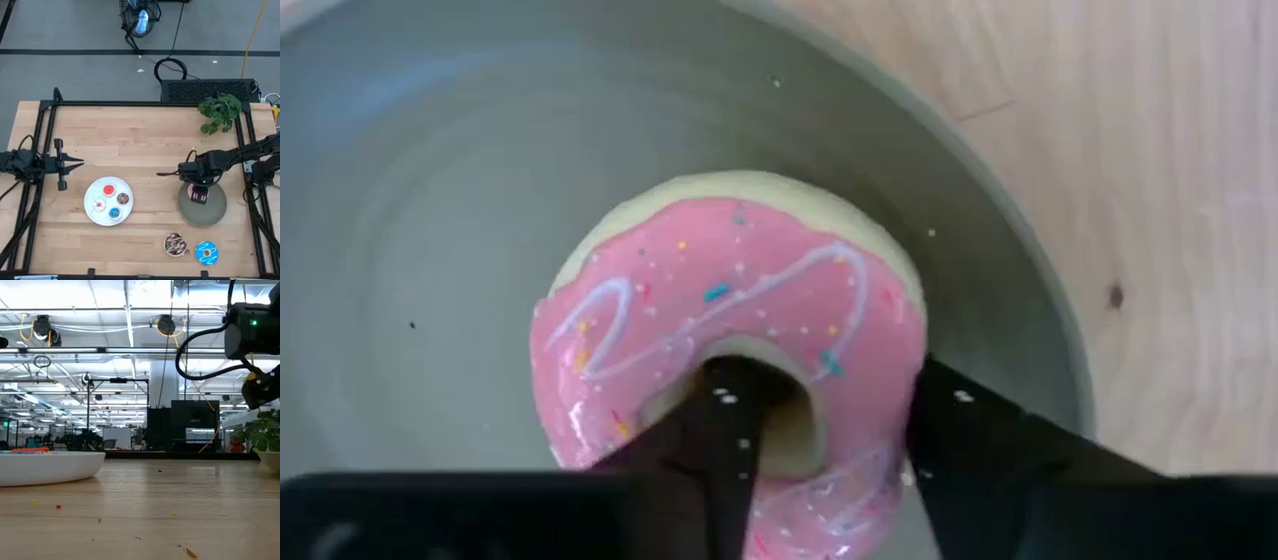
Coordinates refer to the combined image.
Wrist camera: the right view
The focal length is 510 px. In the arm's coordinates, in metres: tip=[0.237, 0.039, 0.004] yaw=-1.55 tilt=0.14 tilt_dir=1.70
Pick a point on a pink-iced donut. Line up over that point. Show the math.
Pink-iced donut: at (732, 312)
Going straight down, the gripper lands at: (828, 367)
Offset right in the picture ≈ -0.016 m
Offset up in the picture ≈ 0.021 m
Picture right, in the arm's axes = (cos(yaw), sin(yaw)) = (cos(-1.55), sin(-1.55)) = (0.021, -1.000)
Picture up, in the arm's axes = (-sin(yaw), cos(yaw)) = (1.000, 0.021)
Move = offset right × picture right + offset up × picture up = -0.016 × (0.021, -1.000) + 0.021 × (1.000, 0.021) = (0.021, 0.016) m
Goal = tip + move = (0.237, 0.039) + (0.021, 0.016) = (0.258, 0.055) m
Length of the move = √(0.021² + 0.016²) = 0.026 m
Lined up before moving (within 0.02 m)? 0.026 ≥ 0.02, so no
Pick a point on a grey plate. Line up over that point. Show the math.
Grey plate: at (436, 185)
Going straight down, the gripper lands at: (828, 367)
Offset right in the picture ≈ -0.089 m
Offset up in the picture ≈ 0.035 m
Picture right, in the arm's axes = (cos(yaw), sin(yaw)) = (cos(-1.55), sin(-1.55)) = (0.021, -1.000)
Picture up, in the arm's axes = (-sin(yaw), cos(yaw)) = (1.000, 0.021)
Move = offset right × picture right + offset up × picture up = -0.089 × (0.021, -1.000) + 0.035 × (1.000, 0.021) = (0.033, 0.090) m
Goal = tip + move = (0.237, 0.039) + (0.033, 0.090) = (0.270, 0.129) m
Length of the move = √(0.033² + 0.090²) = 0.096 m
Lined up before moving (within 0.02 m)? 0.096 ≥ 0.02, so no
